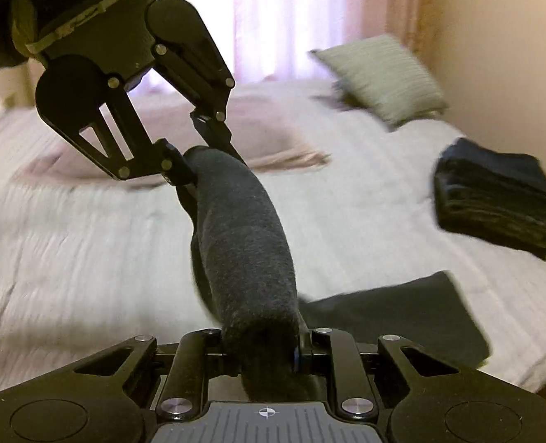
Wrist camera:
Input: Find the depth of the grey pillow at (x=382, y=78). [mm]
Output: 860 millimetres
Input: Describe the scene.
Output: A black gripper is working over a pale sheet spread across a bed-like surface. Dark folded fabrics lie on the right, with a greyish-green pillow and a pinkish cloth farther back. Bright light comes from behind.
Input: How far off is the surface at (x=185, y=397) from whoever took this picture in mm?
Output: 58 millimetres
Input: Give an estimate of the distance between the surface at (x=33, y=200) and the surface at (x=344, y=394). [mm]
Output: 706 millimetres
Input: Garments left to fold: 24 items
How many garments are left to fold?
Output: 24 items
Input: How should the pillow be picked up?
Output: Grip a corner or edge firmly.
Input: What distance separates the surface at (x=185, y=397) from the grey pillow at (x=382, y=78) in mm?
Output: 1012 millimetres
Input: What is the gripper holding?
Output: It is holding a dark grey piece of fabric.
